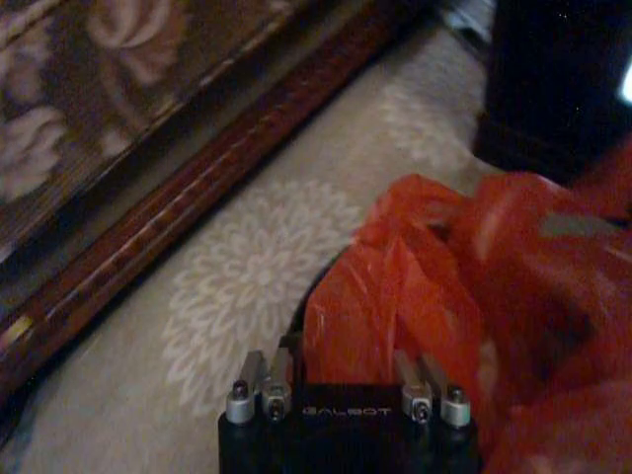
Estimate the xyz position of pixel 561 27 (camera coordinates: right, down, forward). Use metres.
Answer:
(0.343, -0.229, 0.454)

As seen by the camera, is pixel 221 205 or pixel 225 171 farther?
pixel 221 205

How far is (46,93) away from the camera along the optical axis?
1.345ft

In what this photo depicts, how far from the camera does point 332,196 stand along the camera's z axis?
0.727 m

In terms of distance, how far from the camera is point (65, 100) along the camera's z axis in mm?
422

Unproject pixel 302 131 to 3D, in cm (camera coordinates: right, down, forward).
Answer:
(-4.8, -22.3, 87.5)

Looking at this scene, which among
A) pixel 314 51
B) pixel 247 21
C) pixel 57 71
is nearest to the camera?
pixel 57 71

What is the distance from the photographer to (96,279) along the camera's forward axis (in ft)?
1.933

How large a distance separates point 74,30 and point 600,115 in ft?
2.403

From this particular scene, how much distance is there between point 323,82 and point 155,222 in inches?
17.49

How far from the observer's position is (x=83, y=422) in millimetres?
587

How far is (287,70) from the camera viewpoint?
71.7 centimetres

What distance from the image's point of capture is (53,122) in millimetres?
420

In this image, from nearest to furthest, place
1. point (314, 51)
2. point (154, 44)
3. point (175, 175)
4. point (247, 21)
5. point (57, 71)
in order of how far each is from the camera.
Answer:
point (57, 71)
point (154, 44)
point (247, 21)
point (175, 175)
point (314, 51)

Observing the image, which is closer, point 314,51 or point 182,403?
point 182,403

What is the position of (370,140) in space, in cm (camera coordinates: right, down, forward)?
(12.3, -18.4, 78.5)

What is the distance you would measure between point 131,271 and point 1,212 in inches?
9.04

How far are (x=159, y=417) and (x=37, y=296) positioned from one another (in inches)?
10.15

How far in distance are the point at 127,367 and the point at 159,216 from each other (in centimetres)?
22.9

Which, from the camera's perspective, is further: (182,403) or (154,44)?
(182,403)

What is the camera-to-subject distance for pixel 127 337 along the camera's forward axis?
662 millimetres

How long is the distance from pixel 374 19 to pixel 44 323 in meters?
0.860

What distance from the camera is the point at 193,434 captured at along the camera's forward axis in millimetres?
520
